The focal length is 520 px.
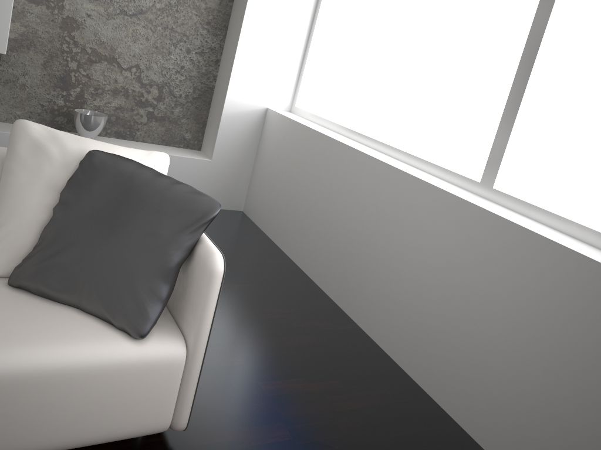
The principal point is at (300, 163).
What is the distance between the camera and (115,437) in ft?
4.90

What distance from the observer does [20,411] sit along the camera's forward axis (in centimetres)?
132

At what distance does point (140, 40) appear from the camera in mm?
3756

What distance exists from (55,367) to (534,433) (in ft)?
5.30

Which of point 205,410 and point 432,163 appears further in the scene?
point 432,163

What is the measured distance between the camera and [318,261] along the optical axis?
3.17 meters

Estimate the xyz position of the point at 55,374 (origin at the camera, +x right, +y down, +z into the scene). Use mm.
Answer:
(-637, 551, 1344)

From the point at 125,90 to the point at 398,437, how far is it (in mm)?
2940

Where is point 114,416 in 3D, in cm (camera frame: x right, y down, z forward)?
(-53, 72, 147)

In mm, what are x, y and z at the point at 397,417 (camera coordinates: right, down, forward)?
(387, 1021, 2072)

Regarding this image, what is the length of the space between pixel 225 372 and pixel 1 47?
7.91ft

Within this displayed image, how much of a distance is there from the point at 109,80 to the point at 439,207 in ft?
8.41

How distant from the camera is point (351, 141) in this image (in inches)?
129

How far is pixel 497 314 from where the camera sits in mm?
2039

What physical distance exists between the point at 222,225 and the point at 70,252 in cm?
218

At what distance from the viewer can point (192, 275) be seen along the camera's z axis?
1585 millimetres

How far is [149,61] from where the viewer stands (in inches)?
151

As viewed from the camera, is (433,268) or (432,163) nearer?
(433,268)

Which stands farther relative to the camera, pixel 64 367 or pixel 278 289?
pixel 278 289

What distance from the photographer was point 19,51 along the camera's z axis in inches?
135

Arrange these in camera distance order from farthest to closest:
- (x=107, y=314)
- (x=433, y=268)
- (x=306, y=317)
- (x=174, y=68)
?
(x=174, y=68) → (x=306, y=317) → (x=433, y=268) → (x=107, y=314)

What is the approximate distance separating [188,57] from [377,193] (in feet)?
6.50

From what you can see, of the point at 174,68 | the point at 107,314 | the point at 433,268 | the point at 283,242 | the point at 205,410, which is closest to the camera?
the point at 107,314
